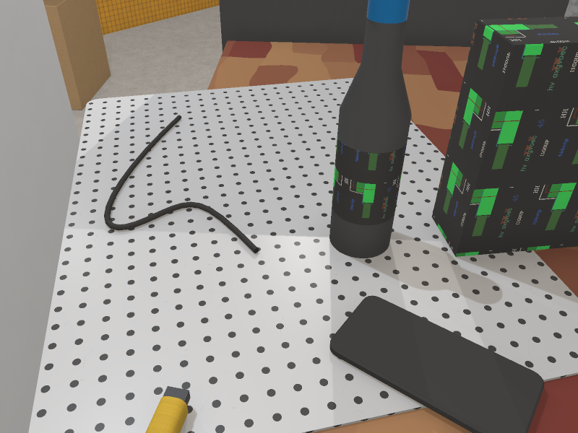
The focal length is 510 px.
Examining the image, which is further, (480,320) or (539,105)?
(480,320)

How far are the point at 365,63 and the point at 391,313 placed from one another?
0.662ft

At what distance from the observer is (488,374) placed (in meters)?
0.38

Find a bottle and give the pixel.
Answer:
(372,138)

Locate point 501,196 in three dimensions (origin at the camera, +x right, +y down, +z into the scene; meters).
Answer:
(0.188, -0.018, 0.453)

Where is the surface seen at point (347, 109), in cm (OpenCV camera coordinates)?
(4.8, -8.7, 41.5)

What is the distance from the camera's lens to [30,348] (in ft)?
3.21

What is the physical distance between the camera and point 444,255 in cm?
49.3

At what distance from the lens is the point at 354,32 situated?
97.4 centimetres

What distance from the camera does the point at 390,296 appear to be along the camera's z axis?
44.9 centimetres

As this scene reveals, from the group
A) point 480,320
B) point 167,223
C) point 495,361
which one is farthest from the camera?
point 167,223

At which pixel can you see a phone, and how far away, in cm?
(438,368), 38.0 cm

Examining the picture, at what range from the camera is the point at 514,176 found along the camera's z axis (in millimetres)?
441

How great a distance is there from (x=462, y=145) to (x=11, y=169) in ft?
2.53

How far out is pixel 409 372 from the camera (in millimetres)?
377

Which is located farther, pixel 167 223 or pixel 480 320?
pixel 167 223

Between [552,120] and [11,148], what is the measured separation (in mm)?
843

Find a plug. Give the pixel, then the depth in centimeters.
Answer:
(170, 411), 33.5 centimeters

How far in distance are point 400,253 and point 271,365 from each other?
0.584ft

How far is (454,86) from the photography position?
2.722 ft
